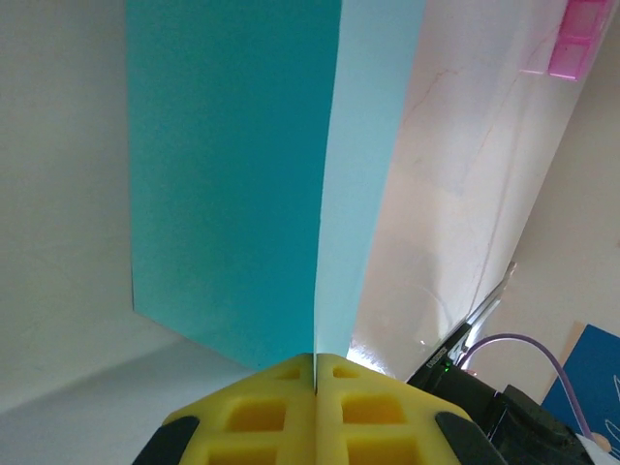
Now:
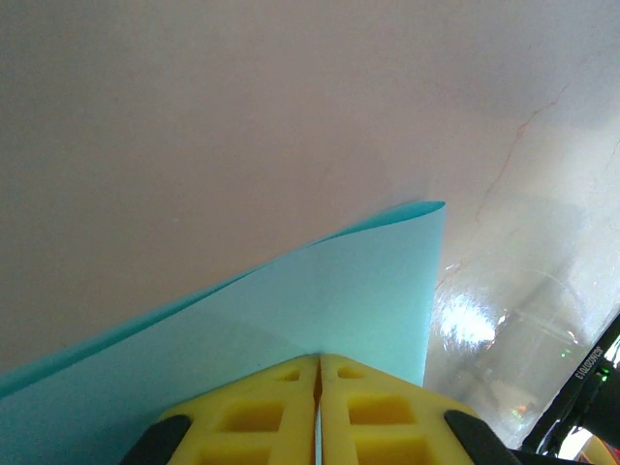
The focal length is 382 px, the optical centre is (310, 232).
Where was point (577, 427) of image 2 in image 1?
hidden
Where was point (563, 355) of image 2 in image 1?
[423, 335]
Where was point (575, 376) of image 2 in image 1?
[426, 365]
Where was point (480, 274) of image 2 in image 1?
[396, 180]
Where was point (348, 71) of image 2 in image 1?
out of view
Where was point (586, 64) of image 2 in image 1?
[474, 61]
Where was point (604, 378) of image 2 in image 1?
[446, 369]
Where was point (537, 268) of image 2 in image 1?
[425, 214]
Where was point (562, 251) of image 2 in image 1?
[440, 214]
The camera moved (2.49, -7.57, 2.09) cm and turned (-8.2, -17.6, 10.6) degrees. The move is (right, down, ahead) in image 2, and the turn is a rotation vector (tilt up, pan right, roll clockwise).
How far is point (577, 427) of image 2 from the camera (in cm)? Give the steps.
Match in image 1: hidden, so can't triangulate
Depth ≈ 34.1 cm
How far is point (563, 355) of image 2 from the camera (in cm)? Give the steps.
Match in image 1: (423, 335)
Lens distortion: small
With the camera's turn undone = (423, 335) rotated by (8.2, 17.6, -10.6) degrees = (578, 253)
Disparity in y = 253 − 355 = -102 px
Pixels from centre = 253 − 232 = 21 px
Depth = (focal length × move down − pixels from centre × move ahead) / disparity = (382 × (-7.57) − 21 × 2.09) / (-102) = (-2891.74 − 43.89) / (-102) = -2935.63 / (-102) = 28.8 cm
